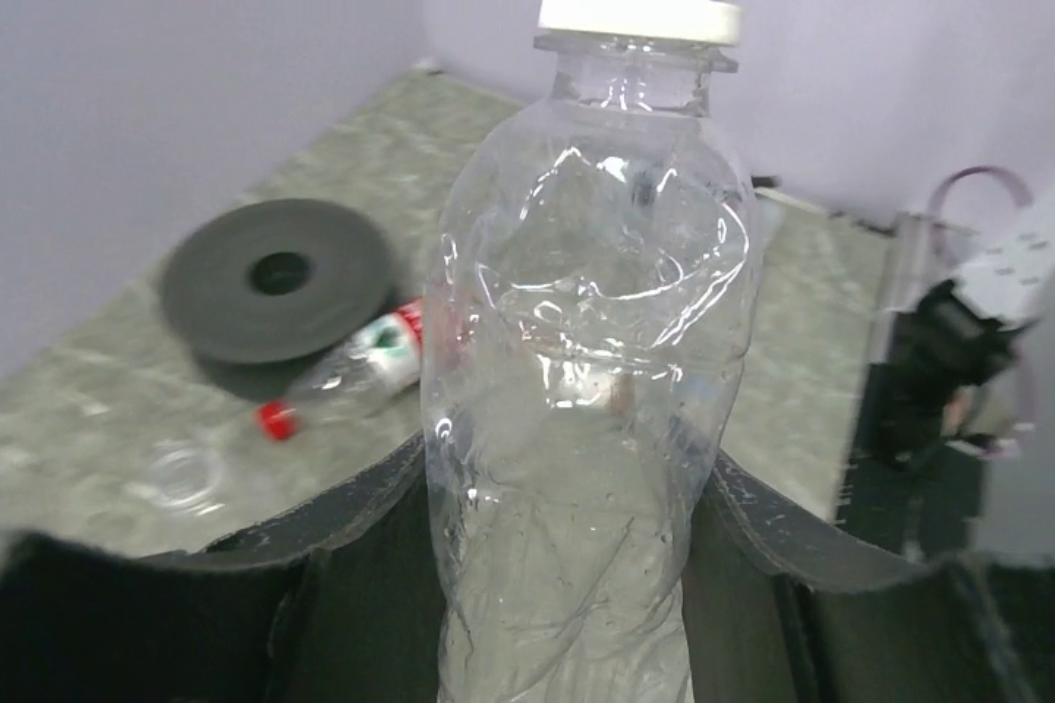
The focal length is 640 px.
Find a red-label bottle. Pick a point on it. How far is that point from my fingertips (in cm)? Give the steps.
Where the fingertips would meet: at (574, 430), depth ~ 14.9 cm
Red-label bottle: at (362, 359), depth ~ 53.8 cm
Ahead = object depth - fingertip depth = 53.8 - 14.9 = 38.9 cm
Right of the fingertips ~ -19.7 cm
Down from the fingertips ~ -1.4 cm
Total distance = sqrt(ahead**2 + right**2 + down**2) = sqrt(38.9**2 + (-19.7)**2 + (-1.4)**2) = 43.6 cm
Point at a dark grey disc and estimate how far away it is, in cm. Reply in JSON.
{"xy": [274, 279], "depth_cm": 58.5}
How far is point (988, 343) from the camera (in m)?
0.508
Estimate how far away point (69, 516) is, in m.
0.483
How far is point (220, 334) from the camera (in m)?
0.520
